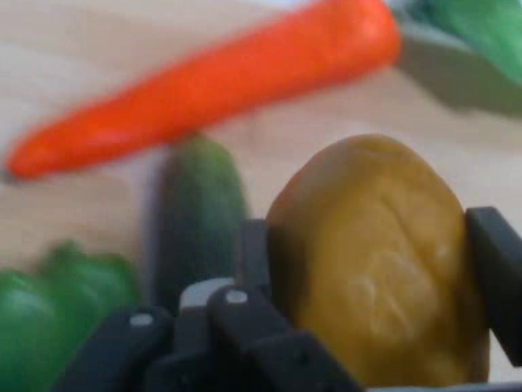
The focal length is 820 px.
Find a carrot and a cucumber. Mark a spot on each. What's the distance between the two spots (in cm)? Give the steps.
Carrot: at (343, 36), depth ≈ 34.2 cm
Cucumber: at (200, 213), depth ≈ 31.5 cm
Difference in the image plane ≈ 9.2 cm
Depth difference = 34.2 - 31.5 = 2.7 cm
Total distance = √(difference in the image plane² + depth difference²) = √(9.2² + 2.7²) = 9.6 cm
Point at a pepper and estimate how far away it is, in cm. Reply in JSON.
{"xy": [19, 324], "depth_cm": 26.8}
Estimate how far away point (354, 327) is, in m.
0.157
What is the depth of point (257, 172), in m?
0.358
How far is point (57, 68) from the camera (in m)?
0.360
